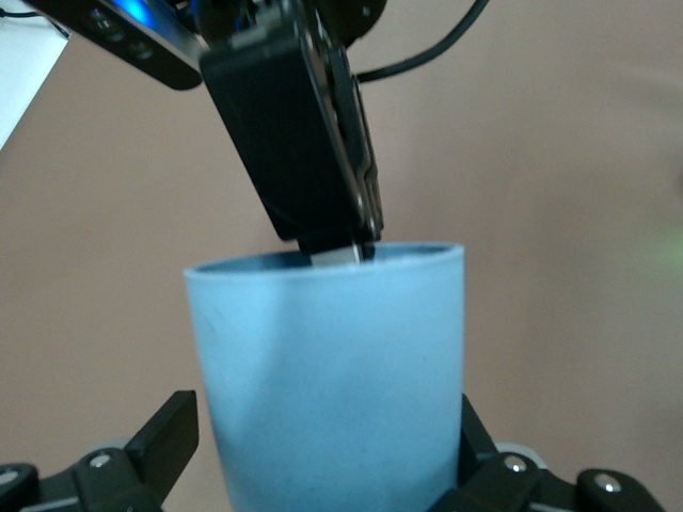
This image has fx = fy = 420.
the cup at 331,365 relative to the jaws, all three axes please
Give it in cm. Round it. Count right and up and forward as positive. (1, 4, -6)
